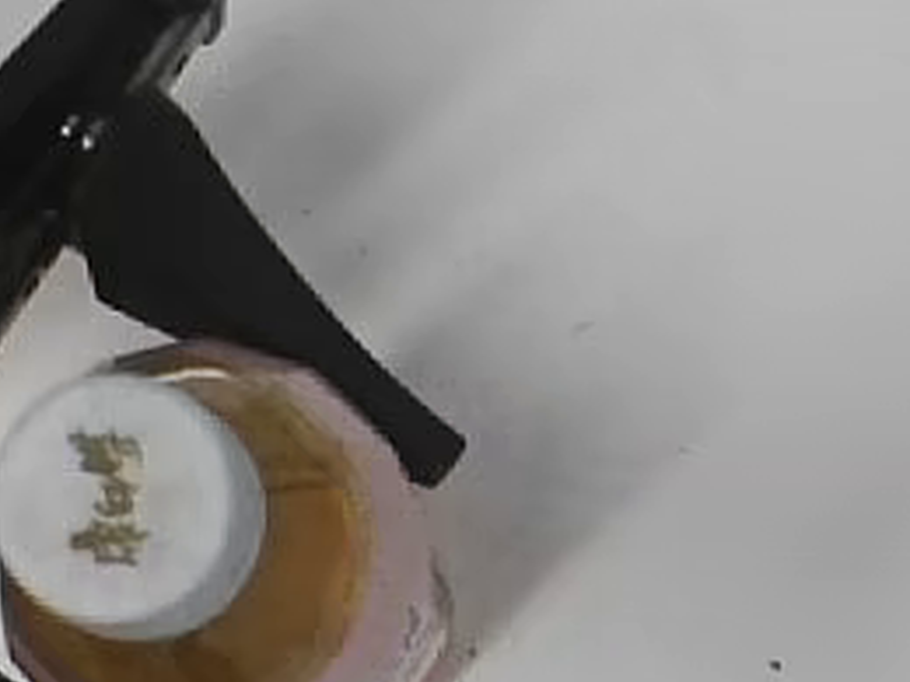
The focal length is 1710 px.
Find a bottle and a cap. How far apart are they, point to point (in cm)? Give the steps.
Bottle: pixel (222, 585), depth ≈ 20.1 cm
Cap: pixel (127, 494), depth ≈ 19.4 cm
Gap across the image ≈ 1.5 cm
Depth gap = 20.1 − 19.4 = 0.7 cm
Distance = √(gap across the image² + depth gap²) = √(1.5² + 0.7²) = 1.7 cm
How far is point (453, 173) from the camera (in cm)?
41.8
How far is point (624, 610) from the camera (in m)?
0.398
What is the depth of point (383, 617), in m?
0.250
